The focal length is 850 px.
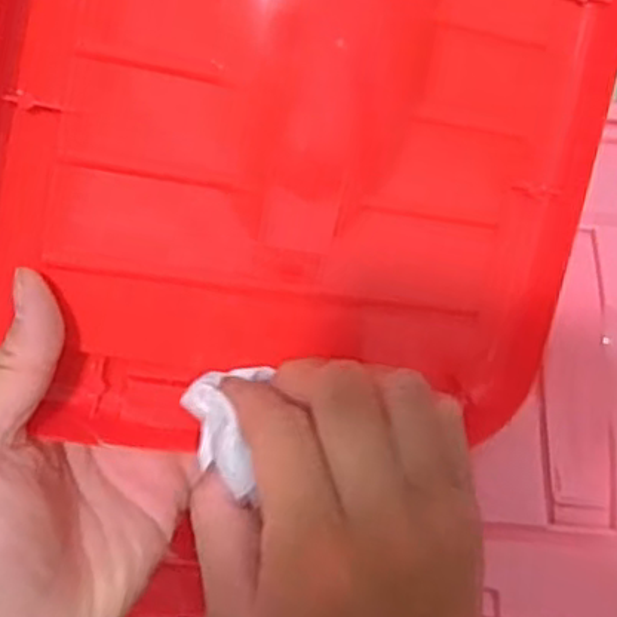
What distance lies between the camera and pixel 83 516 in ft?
0.94

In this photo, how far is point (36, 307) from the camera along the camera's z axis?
0.25 m

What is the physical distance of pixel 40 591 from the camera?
0.855 feet

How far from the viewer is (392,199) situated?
0.30 m

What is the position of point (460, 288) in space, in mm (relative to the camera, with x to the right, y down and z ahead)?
(56, -9, 319)

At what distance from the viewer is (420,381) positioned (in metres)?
0.27

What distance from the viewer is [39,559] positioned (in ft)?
0.85

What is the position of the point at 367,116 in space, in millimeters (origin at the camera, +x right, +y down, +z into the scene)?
(20, -67, 286)

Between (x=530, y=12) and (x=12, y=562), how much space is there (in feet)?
0.79

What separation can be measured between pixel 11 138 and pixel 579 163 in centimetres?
19.6

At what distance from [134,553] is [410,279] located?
5.12 inches

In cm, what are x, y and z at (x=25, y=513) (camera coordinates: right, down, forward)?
(-8.2, 5.7, 25.7)

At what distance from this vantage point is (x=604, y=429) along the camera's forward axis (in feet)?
1.23

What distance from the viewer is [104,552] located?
0.28 metres

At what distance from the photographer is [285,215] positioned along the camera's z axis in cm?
28.7
